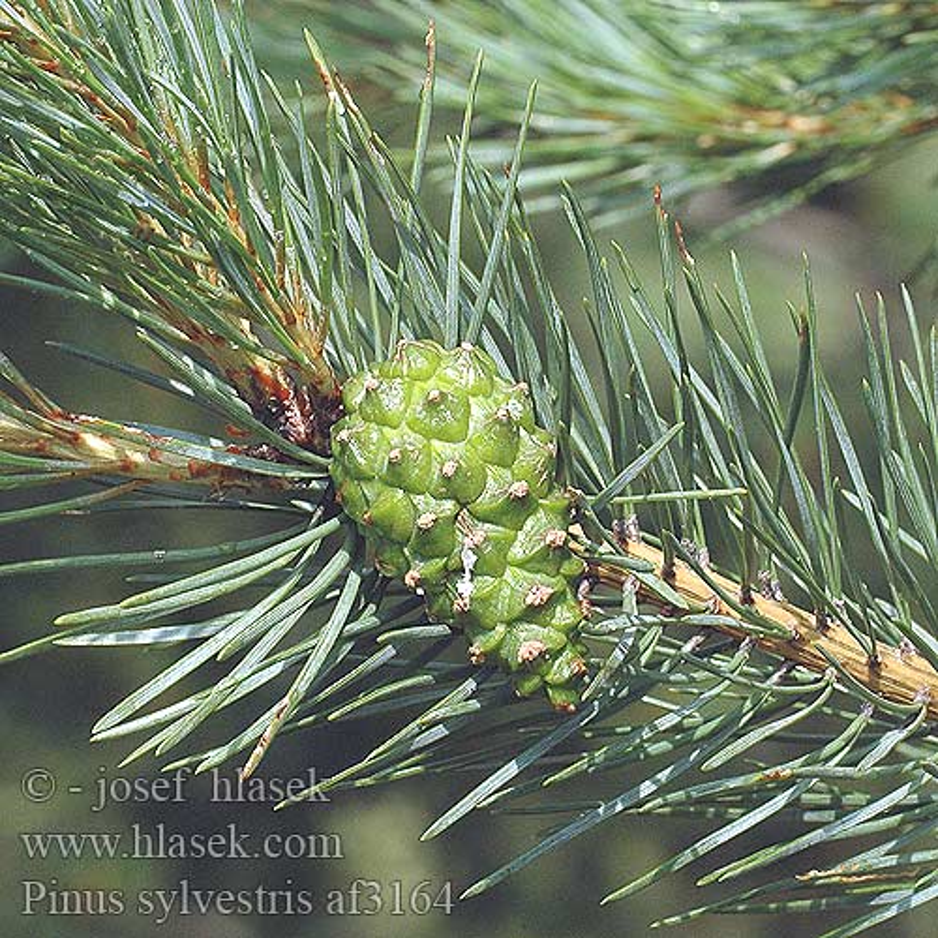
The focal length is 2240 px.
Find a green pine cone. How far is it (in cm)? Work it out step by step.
Pixel: (466, 507)
Opposite edges: (391, 361), (574, 706)
Size in the image = √((574 − 391)² + (706 − 361)²) = 391 px
Physical size ≈ 4.0 cm
Distance from the camera = focal length × physical size / size in the image = 2240 × 4.0 / 391 = 22.9 cm
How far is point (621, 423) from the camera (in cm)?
24.0
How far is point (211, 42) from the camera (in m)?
0.23
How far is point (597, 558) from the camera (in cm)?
23.6
